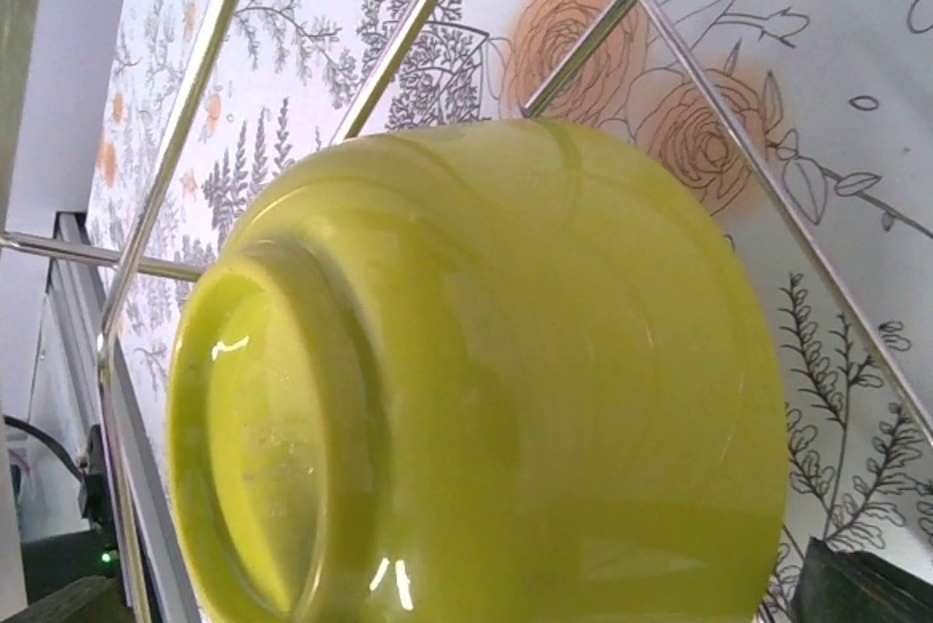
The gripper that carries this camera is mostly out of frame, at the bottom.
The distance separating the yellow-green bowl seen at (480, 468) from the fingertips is 32mm.
